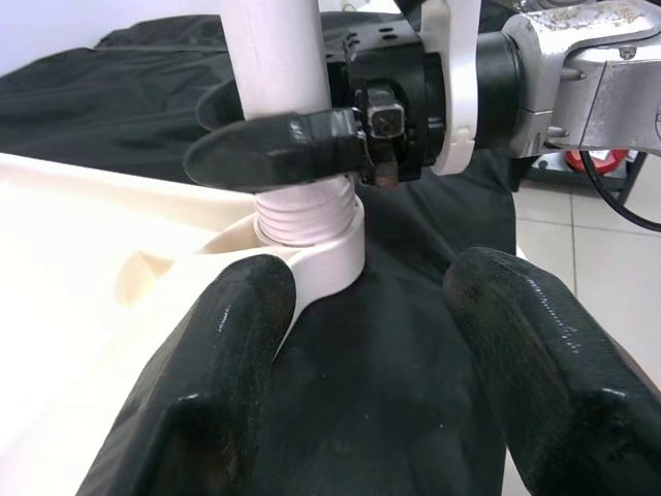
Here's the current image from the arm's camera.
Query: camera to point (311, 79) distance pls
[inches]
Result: Roughly 6.4 in from the viewpoint.
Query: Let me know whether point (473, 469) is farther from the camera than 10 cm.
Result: yes
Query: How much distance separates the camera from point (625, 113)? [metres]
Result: Roughly 0.166 m from the viewpoint.
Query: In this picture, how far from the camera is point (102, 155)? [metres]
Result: It's 0.338 m away.
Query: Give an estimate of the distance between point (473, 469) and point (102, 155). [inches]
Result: Estimated: 13.4 in.
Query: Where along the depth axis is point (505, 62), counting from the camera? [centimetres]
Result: The depth is 16.3 cm.
